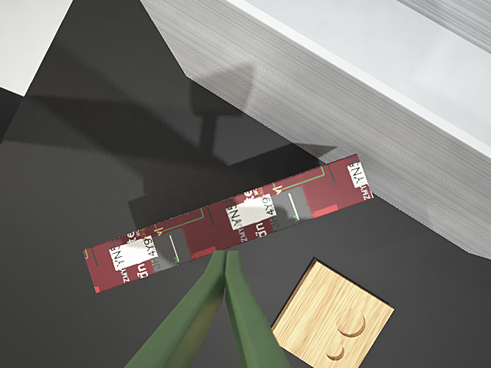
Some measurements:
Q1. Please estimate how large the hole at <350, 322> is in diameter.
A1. 2.9cm

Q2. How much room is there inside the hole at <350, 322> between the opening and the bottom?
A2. 0.4cm

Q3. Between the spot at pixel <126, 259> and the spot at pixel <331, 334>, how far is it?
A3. 20.7cm

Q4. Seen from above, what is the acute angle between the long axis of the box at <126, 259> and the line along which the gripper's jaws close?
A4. 20°

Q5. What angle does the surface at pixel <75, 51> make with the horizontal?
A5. 0°

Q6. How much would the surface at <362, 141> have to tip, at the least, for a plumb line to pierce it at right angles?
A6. 90°

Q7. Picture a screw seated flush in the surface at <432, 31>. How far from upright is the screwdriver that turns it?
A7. 0°

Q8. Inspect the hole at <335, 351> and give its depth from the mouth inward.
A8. 0.4cm

